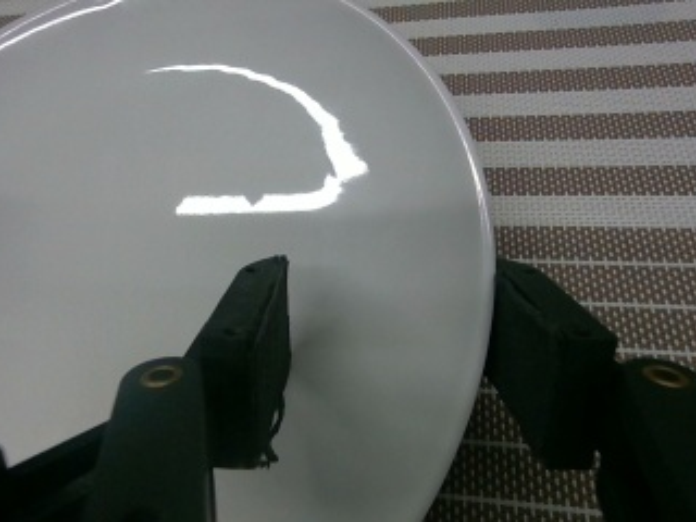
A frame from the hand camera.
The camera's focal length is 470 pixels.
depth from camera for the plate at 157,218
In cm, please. Somewhere near 14.5 cm.
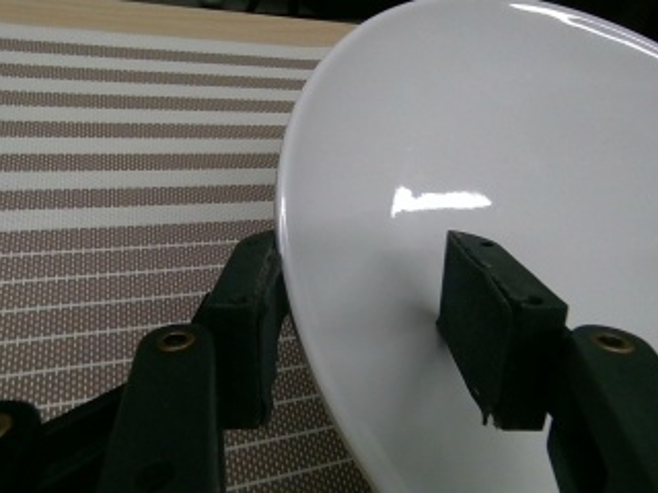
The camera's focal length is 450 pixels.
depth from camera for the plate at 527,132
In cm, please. Somewhere near 17.0 cm.
